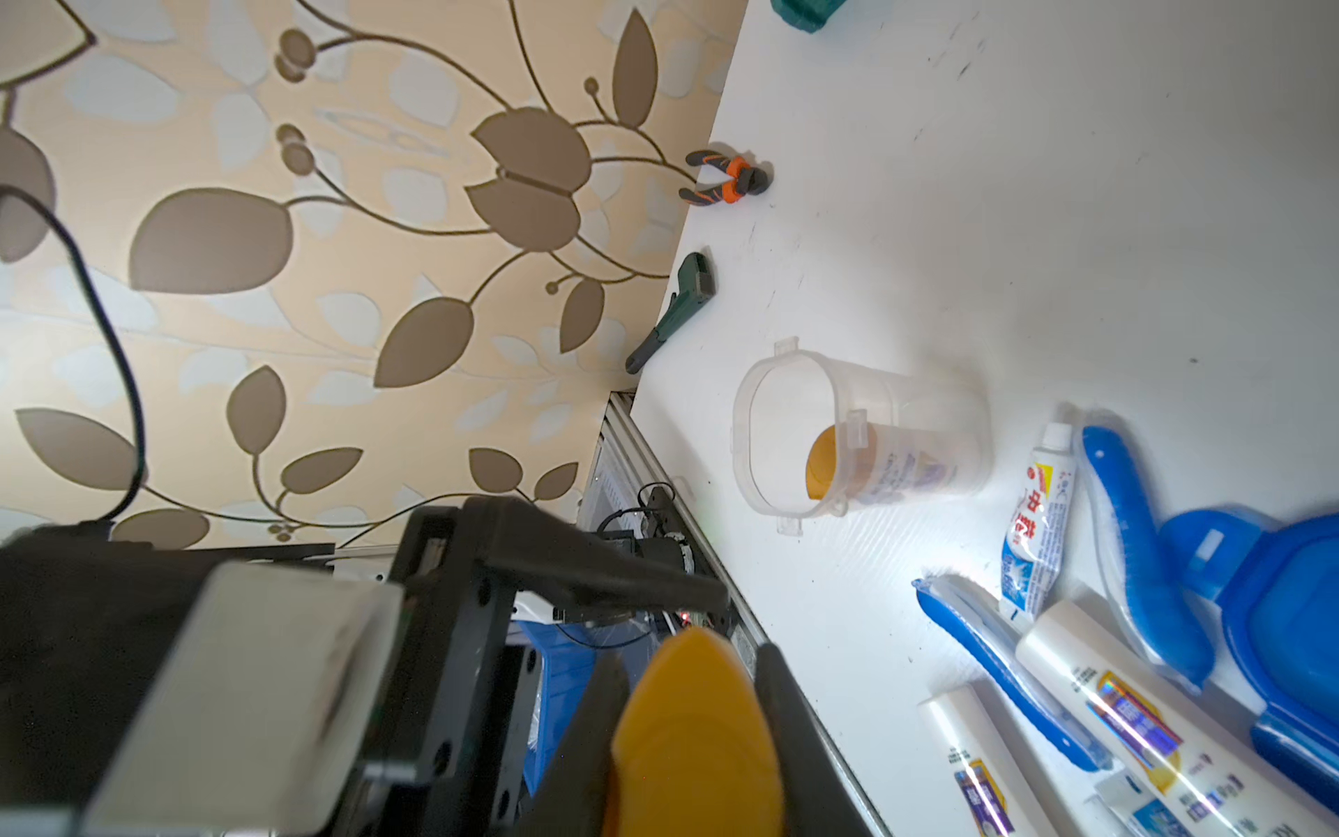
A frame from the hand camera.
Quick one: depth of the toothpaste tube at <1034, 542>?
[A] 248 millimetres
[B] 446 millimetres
[A] 248 millimetres
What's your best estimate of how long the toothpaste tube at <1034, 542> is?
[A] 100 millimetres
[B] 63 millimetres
[A] 100 millimetres
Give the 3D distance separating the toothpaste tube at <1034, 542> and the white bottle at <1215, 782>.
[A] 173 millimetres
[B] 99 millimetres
[B] 99 millimetres
